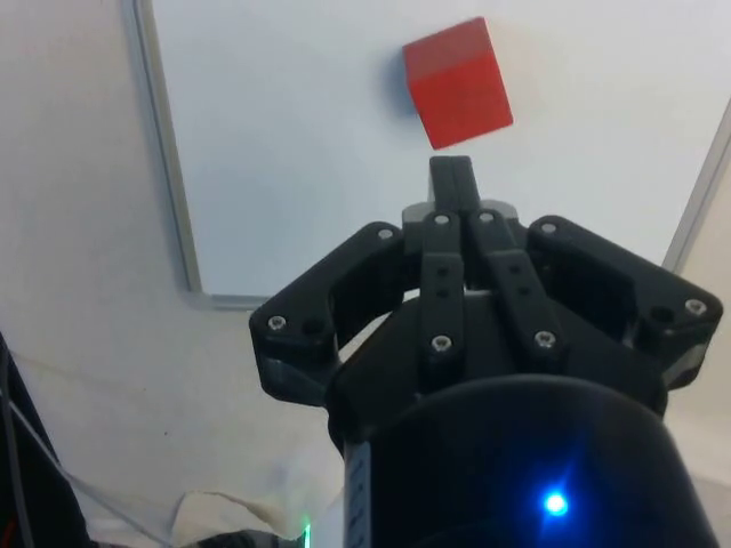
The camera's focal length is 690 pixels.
[INFO] grip width for the cube: 1.9 inches
[INFO] the cube camera depth: 14.9 inches
